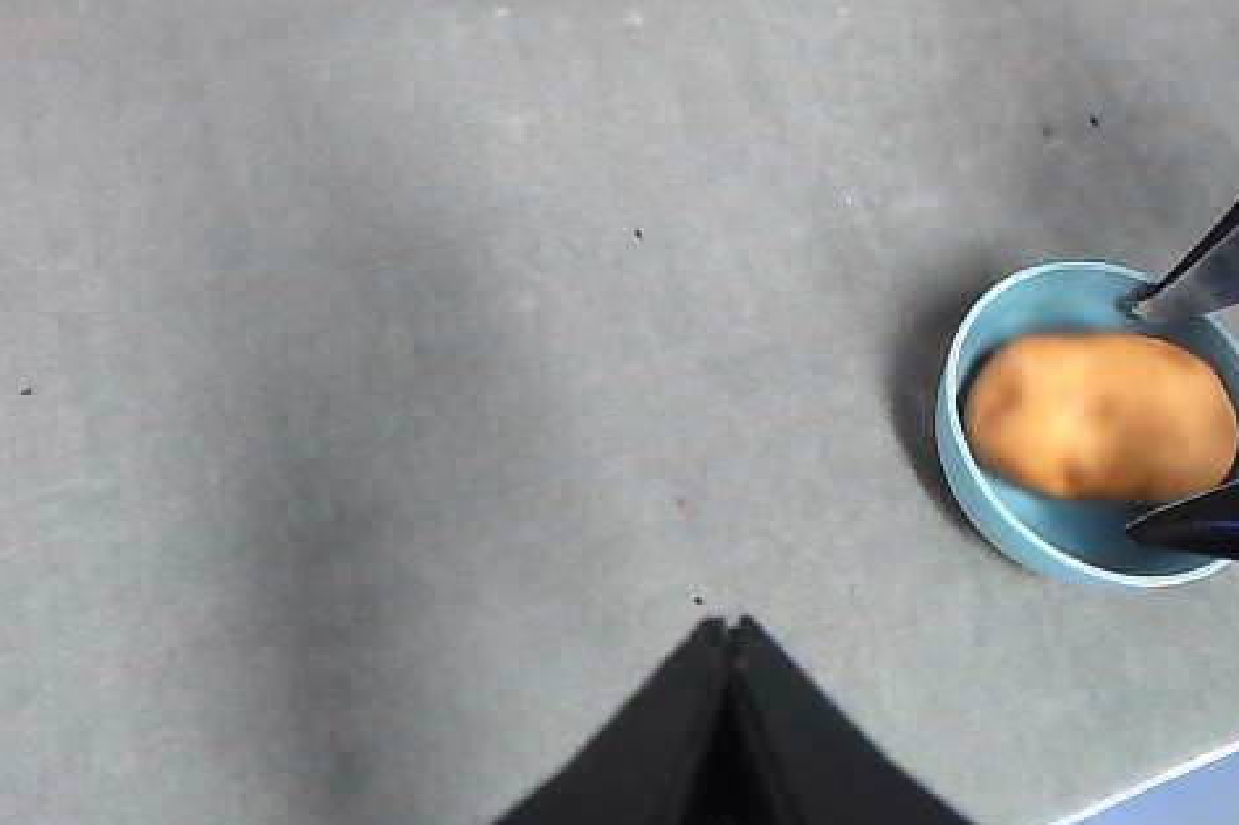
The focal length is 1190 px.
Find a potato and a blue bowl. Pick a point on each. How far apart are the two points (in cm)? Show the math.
Potato: at (1070, 415), depth ≈ 40.4 cm
Blue bowl: at (1070, 540), depth ≈ 42.7 cm
Offset across the image ≈ 4.6 cm
Depth offset = 42.7 - 40.4 = 2.3 cm
Total distance = sqrt(offset across the image^2 + depth offset^2) = sqrt(4.6^2 + 2.3^2) = 5.1 cm
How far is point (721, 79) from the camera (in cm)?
49.4
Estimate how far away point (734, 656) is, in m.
0.119
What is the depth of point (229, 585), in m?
0.383
